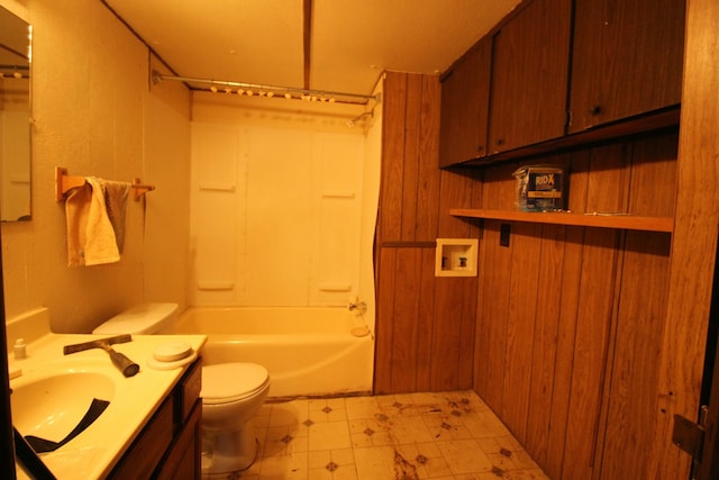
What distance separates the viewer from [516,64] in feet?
5.12

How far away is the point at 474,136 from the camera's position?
6.20 feet

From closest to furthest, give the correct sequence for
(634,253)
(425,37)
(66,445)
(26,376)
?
(66,445) < (26,376) < (634,253) < (425,37)

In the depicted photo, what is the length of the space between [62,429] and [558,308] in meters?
2.00

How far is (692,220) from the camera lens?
26.3 inches

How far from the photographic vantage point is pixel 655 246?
1.21m

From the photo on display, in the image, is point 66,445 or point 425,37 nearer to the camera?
point 66,445

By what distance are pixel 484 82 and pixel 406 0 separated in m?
0.59

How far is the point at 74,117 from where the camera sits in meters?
1.46

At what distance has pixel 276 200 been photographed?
9.64ft

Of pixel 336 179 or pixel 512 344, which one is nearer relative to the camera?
pixel 512 344

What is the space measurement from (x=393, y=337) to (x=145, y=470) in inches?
66.9

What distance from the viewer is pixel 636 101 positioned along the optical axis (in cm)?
100

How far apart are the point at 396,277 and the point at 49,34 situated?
209cm

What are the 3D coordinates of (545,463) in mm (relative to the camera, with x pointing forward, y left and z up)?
(1724, -970, -1167)

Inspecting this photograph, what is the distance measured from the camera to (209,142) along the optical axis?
2.79m

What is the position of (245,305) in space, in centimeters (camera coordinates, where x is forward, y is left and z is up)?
(297, 102, -59)

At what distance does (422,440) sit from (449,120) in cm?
198

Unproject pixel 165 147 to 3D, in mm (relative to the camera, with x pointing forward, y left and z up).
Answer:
(2322, 1362, 648)

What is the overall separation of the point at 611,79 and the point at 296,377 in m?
2.32

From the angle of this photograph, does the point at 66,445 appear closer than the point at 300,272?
Yes

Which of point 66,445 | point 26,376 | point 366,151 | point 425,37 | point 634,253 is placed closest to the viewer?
point 66,445

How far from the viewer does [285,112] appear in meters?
2.89
